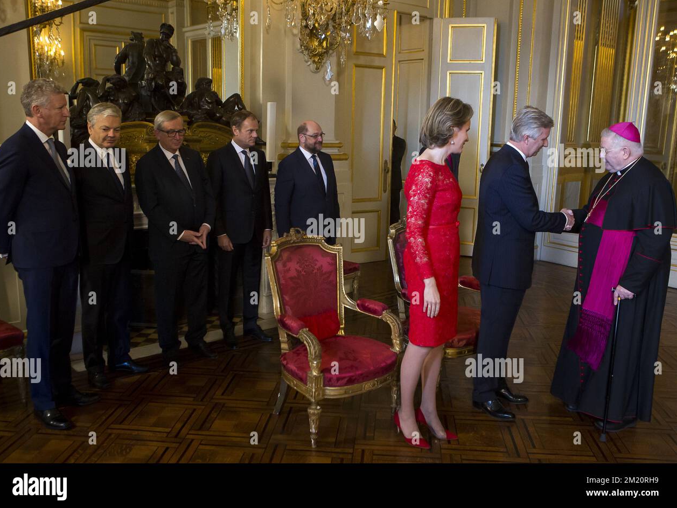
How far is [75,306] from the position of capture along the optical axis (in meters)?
3.35

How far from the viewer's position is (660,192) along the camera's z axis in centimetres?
300

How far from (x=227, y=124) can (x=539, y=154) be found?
171 inches

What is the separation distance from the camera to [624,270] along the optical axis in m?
3.07

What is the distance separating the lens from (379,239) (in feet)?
24.6

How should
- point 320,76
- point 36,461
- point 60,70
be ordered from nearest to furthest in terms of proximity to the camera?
point 36,461 → point 60,70 → point 320,76

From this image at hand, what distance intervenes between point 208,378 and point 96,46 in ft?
8.67

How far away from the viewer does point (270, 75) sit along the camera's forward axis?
5.49 meters

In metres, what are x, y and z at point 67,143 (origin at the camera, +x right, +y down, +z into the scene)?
(-1.73, -0.71, 3.89)

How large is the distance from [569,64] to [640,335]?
17.5 feet

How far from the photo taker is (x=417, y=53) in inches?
308

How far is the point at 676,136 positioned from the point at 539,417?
4806 mm

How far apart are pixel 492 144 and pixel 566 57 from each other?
133 cm

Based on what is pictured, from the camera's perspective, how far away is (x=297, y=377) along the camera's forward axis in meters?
3.04

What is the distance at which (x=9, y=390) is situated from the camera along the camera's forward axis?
357cm

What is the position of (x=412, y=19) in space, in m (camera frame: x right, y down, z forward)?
(0.88, -2.77, 7.22)

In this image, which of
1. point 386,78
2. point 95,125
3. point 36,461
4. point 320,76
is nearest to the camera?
point 36,461

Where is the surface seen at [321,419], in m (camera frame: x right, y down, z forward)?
(-0.09, 0.90, 3.32)

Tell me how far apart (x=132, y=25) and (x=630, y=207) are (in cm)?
381

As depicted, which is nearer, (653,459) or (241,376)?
(653,459)

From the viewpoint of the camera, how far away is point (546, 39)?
7.54 m

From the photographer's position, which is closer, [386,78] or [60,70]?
[60,70]

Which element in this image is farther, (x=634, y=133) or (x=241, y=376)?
(x=241, y=376)
